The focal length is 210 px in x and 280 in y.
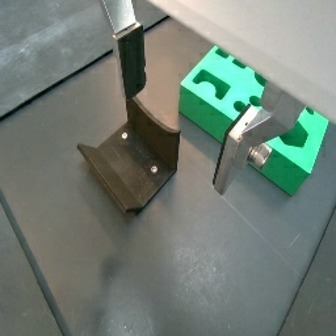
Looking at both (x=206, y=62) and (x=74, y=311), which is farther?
(x=206, y=62)

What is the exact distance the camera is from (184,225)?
30.2 centimetres

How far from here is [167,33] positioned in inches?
20.92

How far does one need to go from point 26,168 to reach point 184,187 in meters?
0.263

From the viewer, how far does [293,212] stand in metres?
0.314

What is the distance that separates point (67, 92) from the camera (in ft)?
1.388

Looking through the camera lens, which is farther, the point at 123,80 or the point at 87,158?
the point at 87,158

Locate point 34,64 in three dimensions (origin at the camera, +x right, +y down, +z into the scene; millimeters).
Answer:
(-259, -155, 405)

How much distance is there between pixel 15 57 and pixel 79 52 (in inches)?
4.69

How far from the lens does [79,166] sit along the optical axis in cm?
34.4

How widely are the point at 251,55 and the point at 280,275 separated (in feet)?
0.901

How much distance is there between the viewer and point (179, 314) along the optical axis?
25.0 cm

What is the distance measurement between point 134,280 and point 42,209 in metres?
0.164

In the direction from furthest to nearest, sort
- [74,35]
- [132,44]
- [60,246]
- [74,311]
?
[74,35], [60,246], [74,311], [132,44]

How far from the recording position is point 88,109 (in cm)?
40.3

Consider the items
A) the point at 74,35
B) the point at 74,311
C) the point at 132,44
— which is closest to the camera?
the point at 132,44

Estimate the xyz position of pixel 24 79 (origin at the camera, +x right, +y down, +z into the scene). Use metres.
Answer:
(-0.274, -0.130, 0.397)

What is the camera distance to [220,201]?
0.320 m

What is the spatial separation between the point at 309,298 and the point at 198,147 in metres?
0.221

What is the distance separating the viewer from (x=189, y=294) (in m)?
0.260

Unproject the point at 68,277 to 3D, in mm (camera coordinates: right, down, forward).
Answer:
(-125, 108, 266)

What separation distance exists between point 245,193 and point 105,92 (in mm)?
307

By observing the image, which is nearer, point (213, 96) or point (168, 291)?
point (168, 291)
